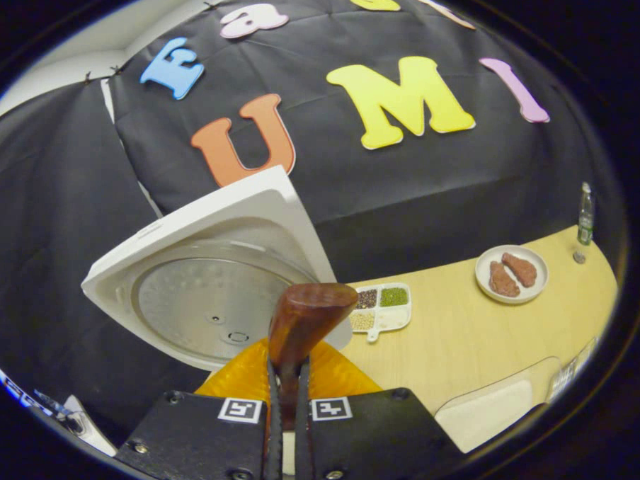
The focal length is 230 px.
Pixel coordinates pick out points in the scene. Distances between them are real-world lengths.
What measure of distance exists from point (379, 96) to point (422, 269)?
592 mm

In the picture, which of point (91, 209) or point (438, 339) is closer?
point (438, 339)

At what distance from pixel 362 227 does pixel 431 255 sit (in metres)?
0.242

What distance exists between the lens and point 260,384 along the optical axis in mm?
79

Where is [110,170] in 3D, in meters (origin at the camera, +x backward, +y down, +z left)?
(-0.444, -0.259, 0.629)

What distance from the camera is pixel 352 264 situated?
69.9 centimetres

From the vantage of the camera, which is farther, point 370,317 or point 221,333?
point 370,317

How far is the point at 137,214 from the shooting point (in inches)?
20.40

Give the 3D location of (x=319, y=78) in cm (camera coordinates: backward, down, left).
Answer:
(-50.1, -52.8, -2.5)

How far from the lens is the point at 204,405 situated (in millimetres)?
51

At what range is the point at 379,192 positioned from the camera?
607 millimetres

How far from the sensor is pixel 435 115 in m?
0.489

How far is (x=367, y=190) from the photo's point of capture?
0.611m

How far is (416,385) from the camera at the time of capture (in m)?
0.295

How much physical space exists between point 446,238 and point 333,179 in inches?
15.25

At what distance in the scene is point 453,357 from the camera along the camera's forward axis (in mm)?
316

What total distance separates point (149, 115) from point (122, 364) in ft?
3.733

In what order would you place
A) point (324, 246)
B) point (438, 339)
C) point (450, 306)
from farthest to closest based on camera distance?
point (324, 246) > point (450, 306) > point (438, 339)

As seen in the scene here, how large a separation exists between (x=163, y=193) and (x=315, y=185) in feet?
1.774

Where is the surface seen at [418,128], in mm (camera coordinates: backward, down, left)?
(-520, -348, -286)

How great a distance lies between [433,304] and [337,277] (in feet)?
1.106

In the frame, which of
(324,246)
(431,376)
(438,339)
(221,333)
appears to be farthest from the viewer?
(324,246)

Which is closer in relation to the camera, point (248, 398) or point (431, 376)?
point (248, 398)
